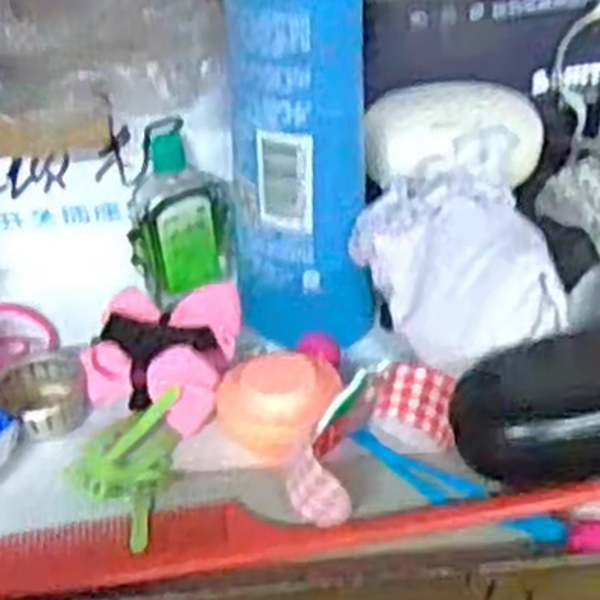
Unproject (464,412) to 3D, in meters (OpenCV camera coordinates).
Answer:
(0.044, 0.030, 0.296)

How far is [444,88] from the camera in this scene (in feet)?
1.229

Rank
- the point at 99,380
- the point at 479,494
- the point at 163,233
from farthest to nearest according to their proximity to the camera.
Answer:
the point at 163,233 > the point at 99,380 > the point at 479,494

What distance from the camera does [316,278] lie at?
1.142 feet

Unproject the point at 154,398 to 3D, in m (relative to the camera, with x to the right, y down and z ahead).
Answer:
(-0.045, 0.030, 0.331)

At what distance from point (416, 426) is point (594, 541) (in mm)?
68

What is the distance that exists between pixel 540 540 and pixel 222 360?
115mm

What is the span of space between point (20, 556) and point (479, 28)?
0.753 ft

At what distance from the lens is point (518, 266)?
305 mm

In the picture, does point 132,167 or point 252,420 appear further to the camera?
point 132,167

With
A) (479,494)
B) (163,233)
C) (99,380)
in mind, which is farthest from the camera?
(163,233)

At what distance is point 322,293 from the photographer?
0.349m

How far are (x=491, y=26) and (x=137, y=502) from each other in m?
0.199

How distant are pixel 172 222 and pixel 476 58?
118 millimetres

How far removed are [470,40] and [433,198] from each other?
0.081m

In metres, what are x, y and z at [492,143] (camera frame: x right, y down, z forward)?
(0.057, -0.047, 0.336)

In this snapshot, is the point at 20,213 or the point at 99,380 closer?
the point at 99,380

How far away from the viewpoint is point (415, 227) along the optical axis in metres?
0.328

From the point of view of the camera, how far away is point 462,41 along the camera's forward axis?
0.379m

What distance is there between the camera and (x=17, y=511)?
1.067ft

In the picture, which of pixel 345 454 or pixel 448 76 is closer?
pixel 345 454

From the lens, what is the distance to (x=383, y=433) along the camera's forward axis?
328mm

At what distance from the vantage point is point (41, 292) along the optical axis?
1.363 ft
